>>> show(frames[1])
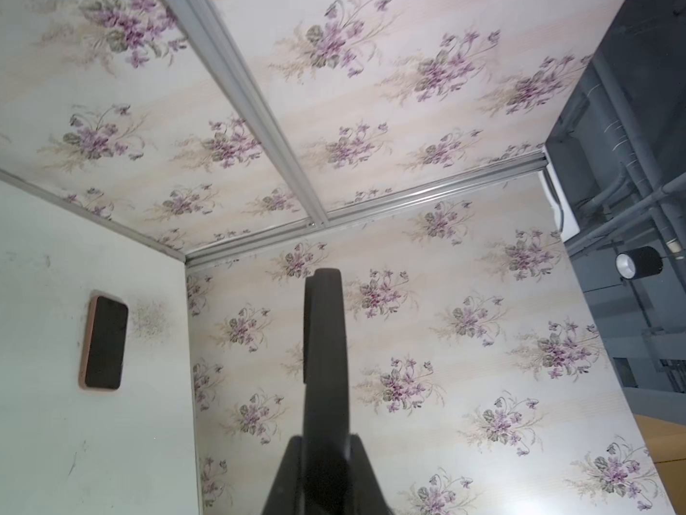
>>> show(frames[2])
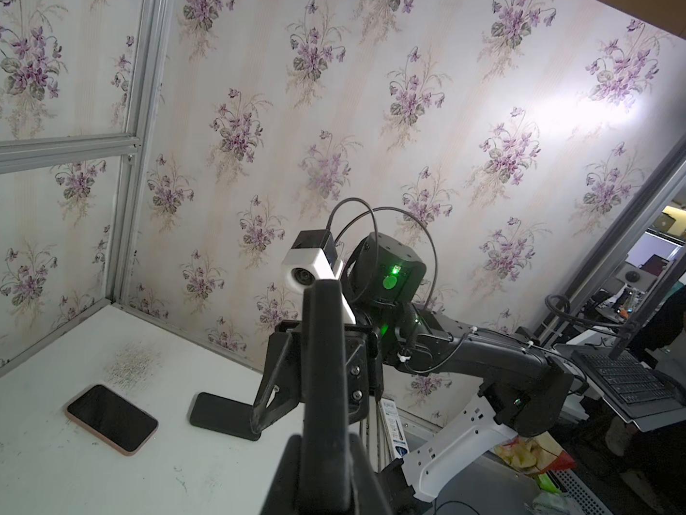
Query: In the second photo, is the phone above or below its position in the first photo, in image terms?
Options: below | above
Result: below
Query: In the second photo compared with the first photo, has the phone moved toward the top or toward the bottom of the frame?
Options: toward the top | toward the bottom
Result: toward the bottom
